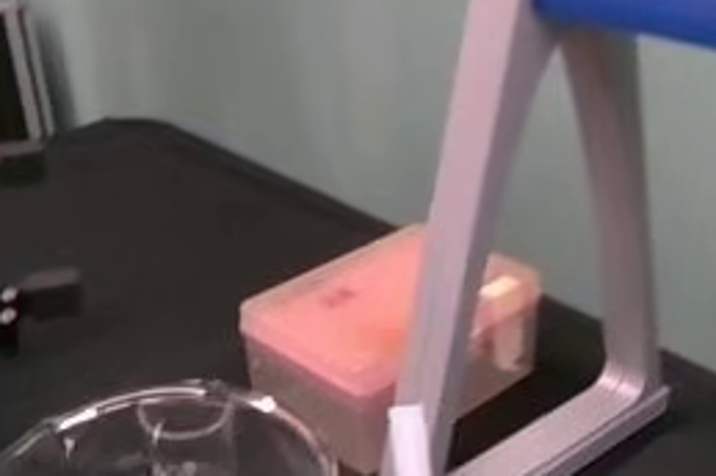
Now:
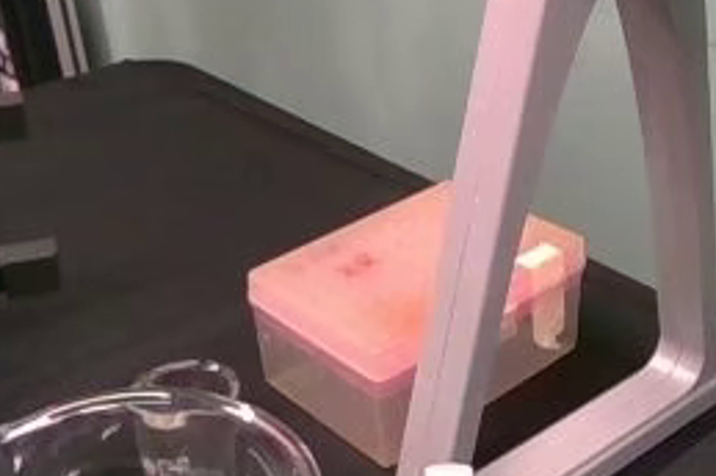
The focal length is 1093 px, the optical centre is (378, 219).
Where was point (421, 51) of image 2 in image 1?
[382, 110]
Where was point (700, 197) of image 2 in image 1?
[639, 232]
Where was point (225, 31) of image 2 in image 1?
[191, 92]
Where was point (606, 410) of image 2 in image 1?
[561, 421]
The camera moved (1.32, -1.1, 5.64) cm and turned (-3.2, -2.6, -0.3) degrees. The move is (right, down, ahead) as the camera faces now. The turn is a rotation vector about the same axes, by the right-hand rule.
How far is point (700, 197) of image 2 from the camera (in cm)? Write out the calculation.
Same point in image 1: (639, 232)
Lens distortion: small
Corrected for the turn = (639, 232) rotated by (3.2, 2.6, 0.3) degrees = (692, 172)
Shift in y = 172 - 197 = -25 px
Pixels from centre = 172 - 219 = -47 px
Depth = (focal length * move down - pixels from centre * move ahead) / shift = (1093 * (-1.1) - (-47) * 5.64) / (-25) = (-1202.3 - (-265.08)) / (-25) = -937.22 / (-25) = 37.5 cm
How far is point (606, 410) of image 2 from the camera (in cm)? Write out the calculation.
Same point in image 1: (561, 421)
Lens distortion: small
Corrected for the turn = (561, 421) rotated by (3.2, 2.6, 0.3) degrees = (610, 361)
Shift in y = 361 - 410 = -49 px
Pixels from centre = 361 - 219 = 142 px
Depth = (focal length * move down - pixels from centre * move ahead) / shift = (1093 * (-1.1) - 142 * 5.64) / (-49) = (-1202.3 - 800.88) / (-49) = -2003.18 / (-49) = 40.9 cm
